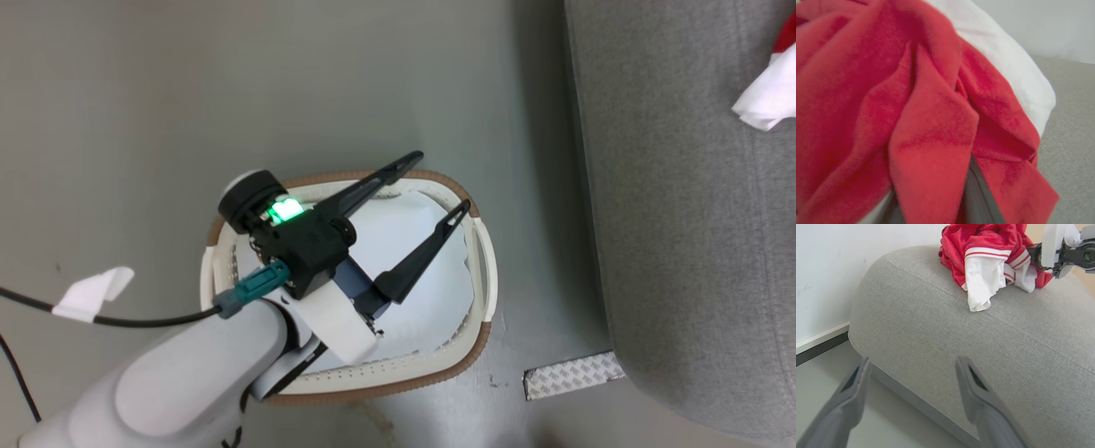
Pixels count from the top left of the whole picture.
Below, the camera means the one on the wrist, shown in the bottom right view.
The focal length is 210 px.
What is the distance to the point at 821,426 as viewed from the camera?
0.201 feet

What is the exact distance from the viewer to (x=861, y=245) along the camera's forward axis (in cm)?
50.5

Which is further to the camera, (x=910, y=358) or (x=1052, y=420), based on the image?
(x=910, y=358)

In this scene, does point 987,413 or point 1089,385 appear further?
point 1089,385

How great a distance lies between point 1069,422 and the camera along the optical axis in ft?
1.114

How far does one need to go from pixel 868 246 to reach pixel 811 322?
244mm

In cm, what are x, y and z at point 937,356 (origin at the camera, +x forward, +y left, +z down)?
(37.8, 1.5, 3.7)

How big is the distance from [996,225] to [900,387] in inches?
14.19

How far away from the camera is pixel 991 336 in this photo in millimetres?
353

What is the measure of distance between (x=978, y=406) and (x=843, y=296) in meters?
0.552

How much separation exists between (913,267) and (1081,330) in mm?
312

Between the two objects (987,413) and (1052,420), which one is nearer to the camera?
(987,413)

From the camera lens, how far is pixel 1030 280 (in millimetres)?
419

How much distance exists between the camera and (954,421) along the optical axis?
0.419 meters

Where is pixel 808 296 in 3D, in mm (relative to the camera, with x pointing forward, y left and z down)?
(423, 303, -91)

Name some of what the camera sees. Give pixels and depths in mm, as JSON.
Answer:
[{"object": "shirt", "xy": [985, 240], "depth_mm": 363}]

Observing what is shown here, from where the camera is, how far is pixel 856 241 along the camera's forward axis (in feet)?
1.581

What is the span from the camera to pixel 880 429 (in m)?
0.446
